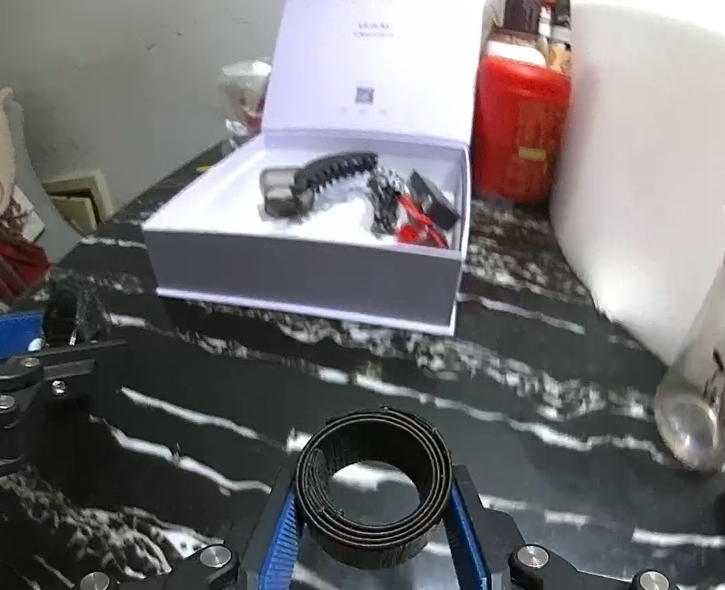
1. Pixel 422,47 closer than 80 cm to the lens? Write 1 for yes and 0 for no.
1
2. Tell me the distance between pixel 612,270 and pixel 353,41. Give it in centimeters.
~35.1 cm
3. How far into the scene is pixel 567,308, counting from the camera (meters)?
0.294 m.
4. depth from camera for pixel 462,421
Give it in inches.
About 8.4 in.
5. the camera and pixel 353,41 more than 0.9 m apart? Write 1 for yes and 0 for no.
0
